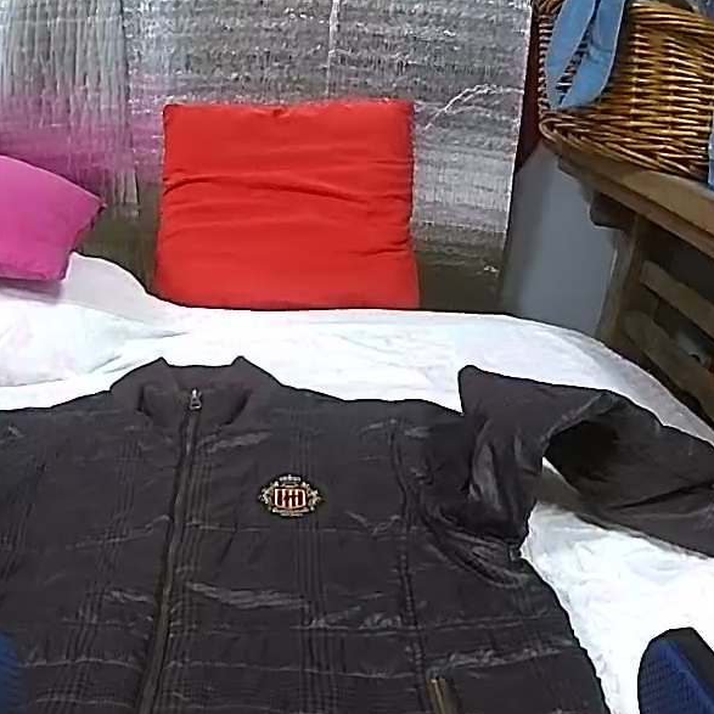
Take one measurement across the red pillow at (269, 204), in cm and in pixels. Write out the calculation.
True span ≈ 40.0 cm
Opposite edges: (161, 204), (410, 204)
Span in pixels = 410 − 161 = 249 px
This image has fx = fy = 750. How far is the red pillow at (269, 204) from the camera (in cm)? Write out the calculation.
Distance from the camera = focal length × true span / span in pixels = 750 × 40.0 / 249 = 120.5 cm
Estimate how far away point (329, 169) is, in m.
1.169
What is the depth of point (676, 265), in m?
1.186
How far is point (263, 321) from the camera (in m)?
1.017
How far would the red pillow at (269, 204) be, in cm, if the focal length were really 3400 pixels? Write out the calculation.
Distance from the camera = focal length × true span / span in pixels = 3400 × 40.0 / 249 = 546.2 cm
